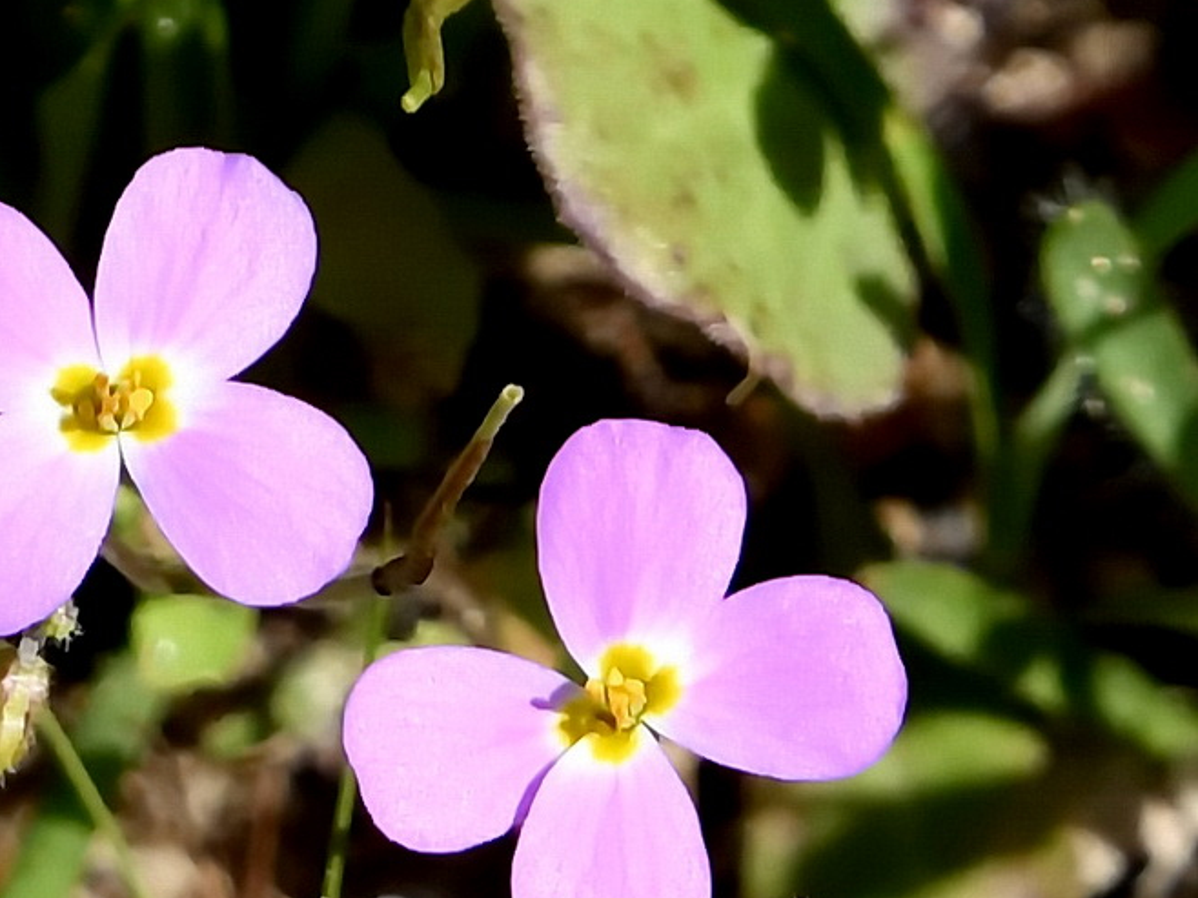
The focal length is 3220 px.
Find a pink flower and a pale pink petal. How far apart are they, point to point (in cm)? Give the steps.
Pink flower: at (632, 696), depth ≈ 11.1 cm
Pale pink petal: at (792, 682), depth ≈ 10.9 cm
Difference in the image plane ≈ 0.5 cm
Depth difference = 11.1 - 10.9 = 0.2 cm
Distance = sqrt(difference in the image plane^2 + depth difference^2) = sqrt(0.5^2 + 0.2^2) = 0.5 cm
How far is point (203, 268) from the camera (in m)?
0.111
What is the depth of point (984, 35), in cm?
15.5
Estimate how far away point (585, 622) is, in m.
0.111
